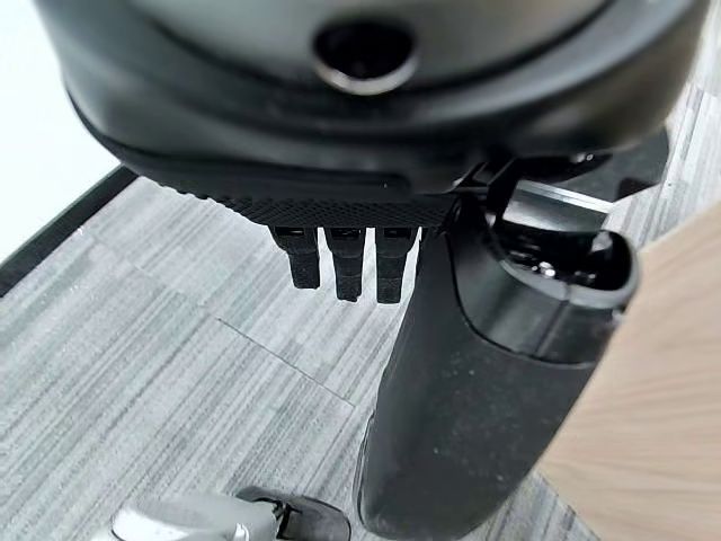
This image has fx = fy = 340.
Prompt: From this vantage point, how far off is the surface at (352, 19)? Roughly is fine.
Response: The surface at (352, 19) sits about 4 centimetres away.

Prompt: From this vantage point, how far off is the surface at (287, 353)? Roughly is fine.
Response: The surface at (287, 353) sits about 62 centimetres away.

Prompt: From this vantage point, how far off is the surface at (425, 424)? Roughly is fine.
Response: The surface at (425, 424) sits about 7 centimetres away.

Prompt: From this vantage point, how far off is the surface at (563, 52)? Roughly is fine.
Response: The surface at (563, 52) sits about 4 centimetres away.

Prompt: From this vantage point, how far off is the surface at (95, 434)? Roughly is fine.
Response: The surface at (95, 434) sits about 53 centimetres away.

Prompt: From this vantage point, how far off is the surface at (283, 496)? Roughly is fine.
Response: The surface at (283, 496) sits about 53 centimetres away.

